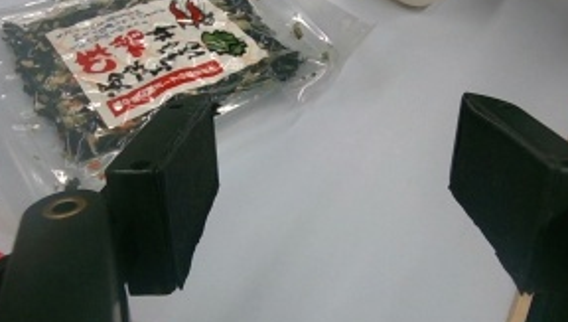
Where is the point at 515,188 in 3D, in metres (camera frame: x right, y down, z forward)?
(0.046, 0.005, 0.082)

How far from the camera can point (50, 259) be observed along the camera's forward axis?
0.212 ft

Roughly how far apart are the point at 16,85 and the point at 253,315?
7.93 inches

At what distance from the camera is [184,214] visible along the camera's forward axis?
8.6cm

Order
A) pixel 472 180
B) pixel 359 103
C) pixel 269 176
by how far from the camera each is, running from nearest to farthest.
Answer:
1. pixel 472 180
2. pixel 269 176
3. pixel 359 103

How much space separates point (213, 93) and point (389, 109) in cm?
13.0

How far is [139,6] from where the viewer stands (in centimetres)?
32.8

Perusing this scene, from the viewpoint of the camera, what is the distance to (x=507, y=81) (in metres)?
0.351

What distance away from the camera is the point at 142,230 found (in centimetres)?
7.9

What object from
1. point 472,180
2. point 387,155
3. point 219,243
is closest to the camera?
point 472,180

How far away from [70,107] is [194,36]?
3.89 inches

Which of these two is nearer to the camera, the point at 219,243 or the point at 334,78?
the point at 219,243

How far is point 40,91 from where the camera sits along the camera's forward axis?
0.889ft

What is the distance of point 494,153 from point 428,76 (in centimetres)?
27.4

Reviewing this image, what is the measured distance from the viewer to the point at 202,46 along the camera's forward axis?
306 mm

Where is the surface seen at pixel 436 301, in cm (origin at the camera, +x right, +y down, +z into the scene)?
(8.6, 7.9, 23.8)

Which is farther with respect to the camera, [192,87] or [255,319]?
[192,87]

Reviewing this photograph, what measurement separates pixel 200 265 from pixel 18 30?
210mm

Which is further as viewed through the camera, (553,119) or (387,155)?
(553,119)

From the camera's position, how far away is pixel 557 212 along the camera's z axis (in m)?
0.074

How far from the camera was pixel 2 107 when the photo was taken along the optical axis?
0.262m

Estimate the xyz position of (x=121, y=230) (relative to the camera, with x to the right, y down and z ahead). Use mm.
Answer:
(-29, 12, 79)

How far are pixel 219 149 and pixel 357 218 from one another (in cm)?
9.8
